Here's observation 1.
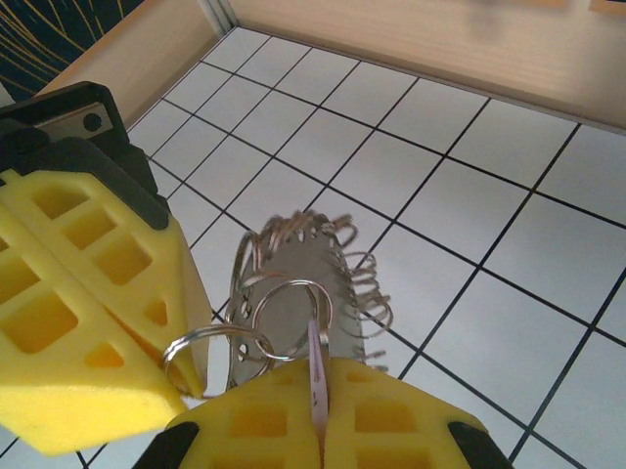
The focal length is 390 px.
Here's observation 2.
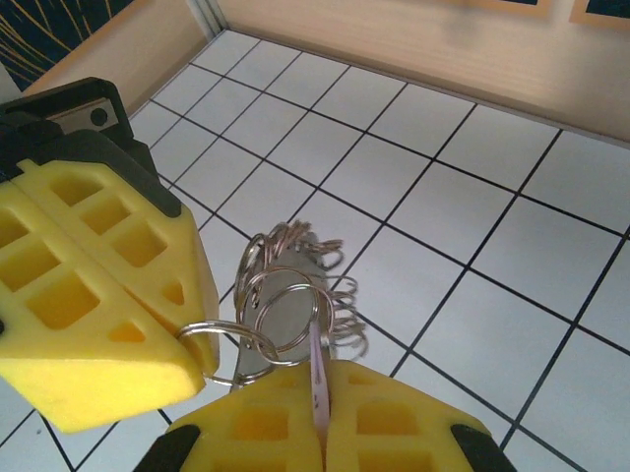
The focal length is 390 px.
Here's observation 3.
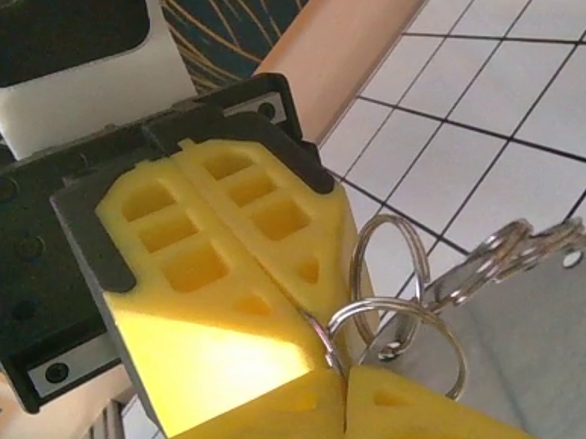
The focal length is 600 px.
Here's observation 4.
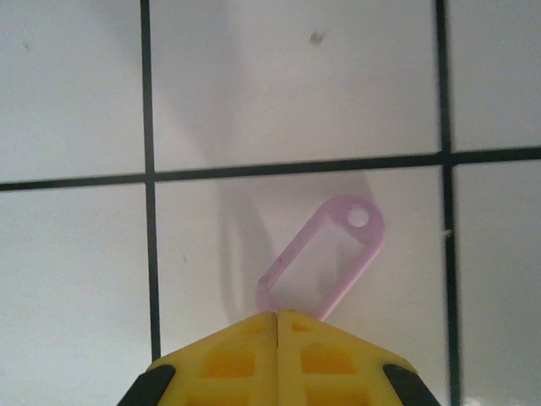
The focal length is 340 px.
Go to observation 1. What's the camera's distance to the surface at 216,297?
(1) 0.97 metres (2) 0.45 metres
2
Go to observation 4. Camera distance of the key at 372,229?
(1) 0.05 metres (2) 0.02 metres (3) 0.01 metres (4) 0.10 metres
4
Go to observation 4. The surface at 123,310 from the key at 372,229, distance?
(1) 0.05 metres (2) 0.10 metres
2
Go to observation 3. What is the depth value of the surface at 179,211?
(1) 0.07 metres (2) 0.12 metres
2
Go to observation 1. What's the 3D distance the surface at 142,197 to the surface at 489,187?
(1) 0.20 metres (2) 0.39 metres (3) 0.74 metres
2
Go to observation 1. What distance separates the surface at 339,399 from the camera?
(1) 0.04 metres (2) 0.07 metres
2
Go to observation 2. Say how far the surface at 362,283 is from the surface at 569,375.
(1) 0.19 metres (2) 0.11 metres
1
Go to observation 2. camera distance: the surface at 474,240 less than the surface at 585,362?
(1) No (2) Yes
1
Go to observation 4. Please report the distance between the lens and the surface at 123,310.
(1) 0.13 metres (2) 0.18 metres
1
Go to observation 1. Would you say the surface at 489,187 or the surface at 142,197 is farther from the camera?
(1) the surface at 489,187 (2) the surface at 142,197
1
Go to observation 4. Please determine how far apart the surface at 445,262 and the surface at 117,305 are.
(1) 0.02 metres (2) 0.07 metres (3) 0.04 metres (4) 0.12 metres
4
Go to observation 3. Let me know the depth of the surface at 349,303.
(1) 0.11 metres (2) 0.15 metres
1
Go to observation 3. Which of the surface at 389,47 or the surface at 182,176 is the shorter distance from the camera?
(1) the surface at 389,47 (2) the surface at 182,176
2
